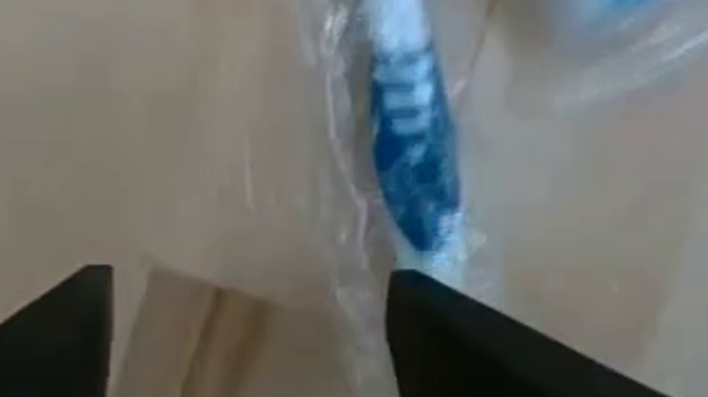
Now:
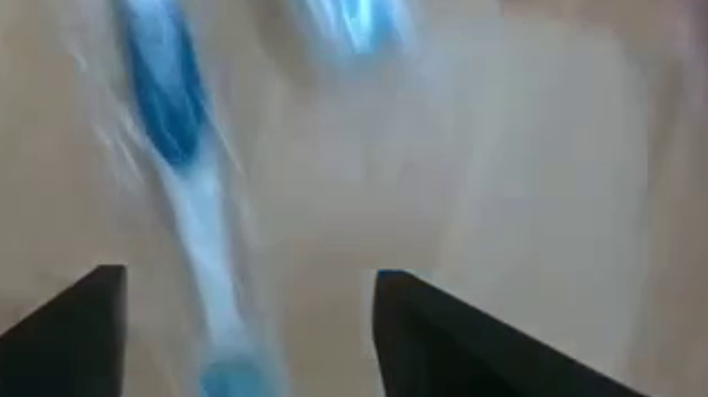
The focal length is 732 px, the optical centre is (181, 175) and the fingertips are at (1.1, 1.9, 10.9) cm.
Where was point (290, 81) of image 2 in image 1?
[520, 52]
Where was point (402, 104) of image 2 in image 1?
[653, 77]
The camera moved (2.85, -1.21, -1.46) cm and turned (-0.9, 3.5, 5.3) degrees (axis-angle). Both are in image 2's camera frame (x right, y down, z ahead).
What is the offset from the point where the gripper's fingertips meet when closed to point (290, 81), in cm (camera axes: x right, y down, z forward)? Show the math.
Match in image 1: (520, 52)
Lens distortion: small
With the camera's turn undone = (520, 52) rotated by (0.9, -3.5, -5.3) degrees = (455, 15)
Shift in x = 455 − 290 = 165 px
Pixels from centre = 455 − 181 = 274 px
Depth = (focal length × move right − pixels from centre × move ahead) ÷ shift = (732 × 2.85 − 274 × (-1.46)) ÷ 165 = (2086.2 − (-400.04)) ÷ 165 = 2486.24 ÷ 165 = 15.1 cm
Right of the camera = (x − centre x) × depth ÷ focal length = (290 − 181) × 15.1 ÷ 732 = 2.2 cm
Down from the camera = (y − centre y) × depth ÷ focal length = (81 − 175) × 15.1 ÷ 732 = -1.9 cm
Offset = (right, down, depth) − fingertips = (2.2, -1.9, 15.1) − (1.1, 1.9, 10.9) = (1.1, -3.8, 4.2) cm
Between the fingers? no
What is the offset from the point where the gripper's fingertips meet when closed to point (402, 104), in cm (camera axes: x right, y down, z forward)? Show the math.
Match in image 1: (653, 77)
Lens distortion: small
With the camera's turn undone = (653, 77) rotated by (0.9, -3.5, -5.3) degrees = (582, 29)
Shift in x = 582 − 402 = 180 px
Pixels from centre = 582 − 181 = 401 px
Depth = (focal length × move right − pixels from centre × move ahead) ÷ shift = (732 × 2.85 − 401 × (-1.46)) ÷ 180 = (2086.2 − (-585.46)) ÷ 180 = 2671.66 ÷ 180 = 14.8 cm
Right of the camera = (x − centre x) × depth ÷ focal length = (402 − 181) × 14.8 ÷ 732 = 4.5 cm
Down from the camera = (y − centre y) × depth ÷ focal length = (104 − 175) × 14.8 ÷ 732 = -1.4 cm
Offset = (right, down, depth) − fingertips = (4.5, -1.4, 14.8) − (1.1, 1.9, 10.9) = (3.4, -3.3, 3.9) cm
Between the fingers? no
